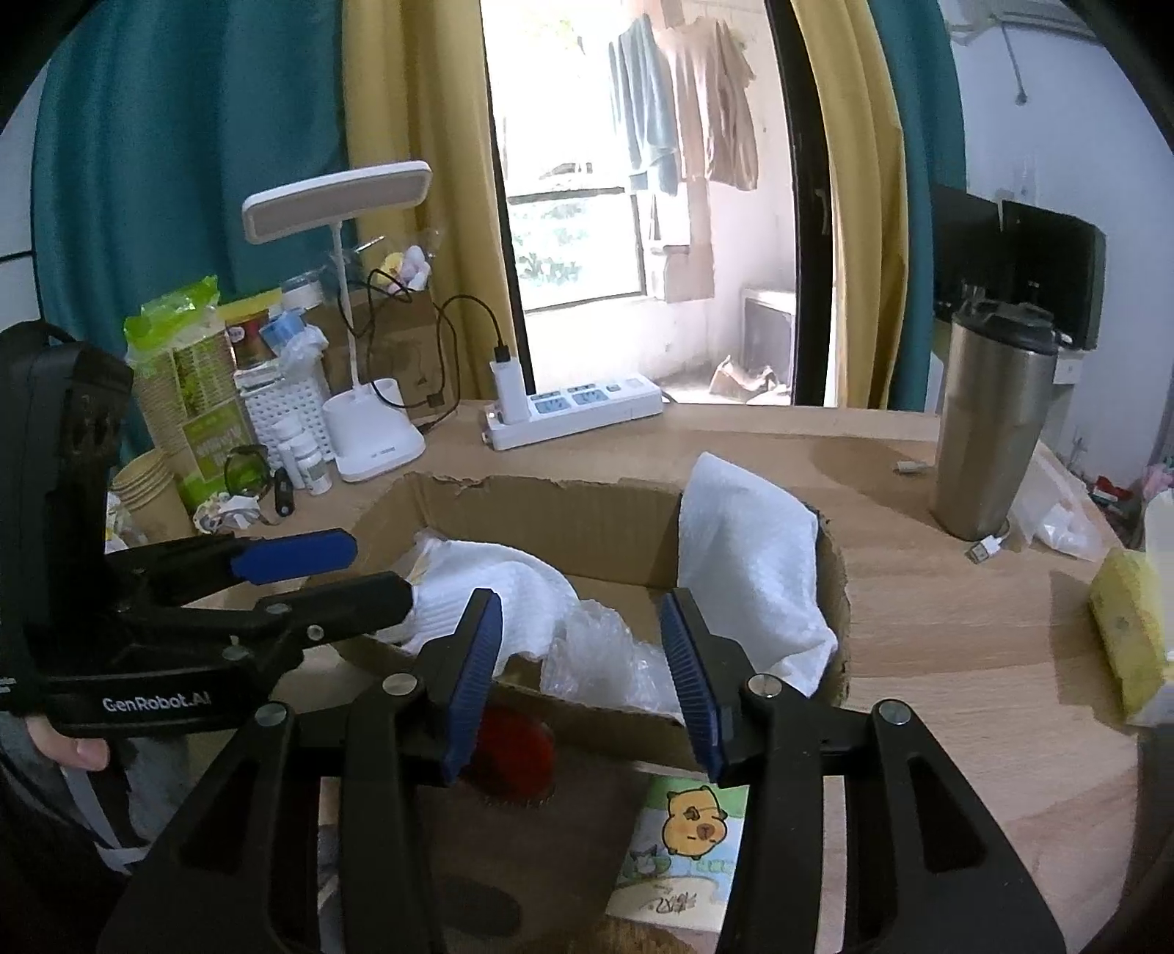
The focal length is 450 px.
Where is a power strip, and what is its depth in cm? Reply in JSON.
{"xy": [573, 410], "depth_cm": 46.1}
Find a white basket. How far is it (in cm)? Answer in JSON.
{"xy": [285, 410], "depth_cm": 43.3}
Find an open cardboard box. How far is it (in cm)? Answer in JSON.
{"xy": [557, 506], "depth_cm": 26.1}
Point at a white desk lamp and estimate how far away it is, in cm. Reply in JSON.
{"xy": [366, 439], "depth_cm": 46.1}
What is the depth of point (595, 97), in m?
1.397
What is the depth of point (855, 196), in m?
0.637
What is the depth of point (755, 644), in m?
0.153
